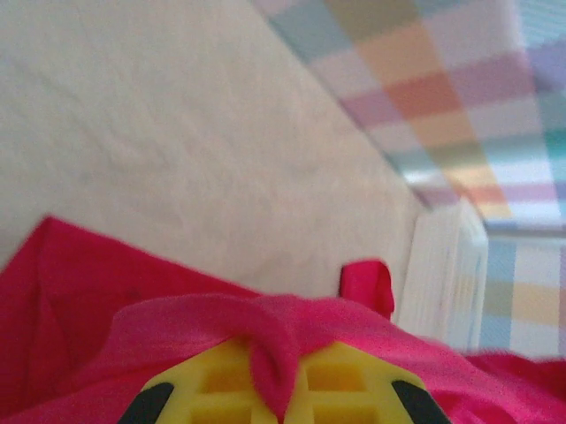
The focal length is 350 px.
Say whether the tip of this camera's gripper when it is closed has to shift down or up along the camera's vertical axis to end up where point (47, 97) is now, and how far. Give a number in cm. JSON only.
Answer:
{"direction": "up", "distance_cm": 12.4}

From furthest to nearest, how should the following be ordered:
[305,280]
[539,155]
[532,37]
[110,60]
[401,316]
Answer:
[401,316] → [539,155] → [305,280] → [532,37] → [110,60]

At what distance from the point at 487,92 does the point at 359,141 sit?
0.676 ft

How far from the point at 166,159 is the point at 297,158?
20.1cm

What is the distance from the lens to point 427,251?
2.389 ft

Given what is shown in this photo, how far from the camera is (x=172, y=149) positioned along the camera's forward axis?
0.343m

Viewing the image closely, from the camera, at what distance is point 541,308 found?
0.785m

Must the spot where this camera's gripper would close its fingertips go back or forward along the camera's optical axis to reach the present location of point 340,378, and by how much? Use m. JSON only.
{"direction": "back", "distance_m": 0.022}

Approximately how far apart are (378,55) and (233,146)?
23.1 cm

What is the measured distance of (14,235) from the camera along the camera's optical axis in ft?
0.817

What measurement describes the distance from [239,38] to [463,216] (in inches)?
23.77

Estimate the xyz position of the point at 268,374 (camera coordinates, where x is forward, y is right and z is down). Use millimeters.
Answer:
(65, -2, 31)

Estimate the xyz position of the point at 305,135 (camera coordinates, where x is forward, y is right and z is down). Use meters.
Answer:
(0.499, 0.040, -0.111)

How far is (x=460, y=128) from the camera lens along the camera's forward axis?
0.549 metres

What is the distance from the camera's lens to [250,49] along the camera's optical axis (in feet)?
1.379

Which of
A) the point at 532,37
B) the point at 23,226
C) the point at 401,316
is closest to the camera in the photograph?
the point at 23,226

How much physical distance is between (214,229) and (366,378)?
1.077 feet

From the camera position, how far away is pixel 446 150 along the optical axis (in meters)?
0.617

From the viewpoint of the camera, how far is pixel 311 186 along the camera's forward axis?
509 millimetres

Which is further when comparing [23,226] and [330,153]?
[330,153]

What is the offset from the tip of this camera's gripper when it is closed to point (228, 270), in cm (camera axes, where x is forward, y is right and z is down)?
(30.2, -5.7, 3.0)

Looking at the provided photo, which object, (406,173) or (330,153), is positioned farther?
(406,173)

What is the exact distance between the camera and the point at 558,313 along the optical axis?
76.4 cm

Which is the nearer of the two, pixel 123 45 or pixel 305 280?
pixel 123 45

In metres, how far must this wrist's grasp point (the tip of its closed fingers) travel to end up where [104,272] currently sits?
0.248

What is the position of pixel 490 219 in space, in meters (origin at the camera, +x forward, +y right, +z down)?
(0.847, 0.523, 0.015)

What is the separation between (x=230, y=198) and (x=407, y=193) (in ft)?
1.631
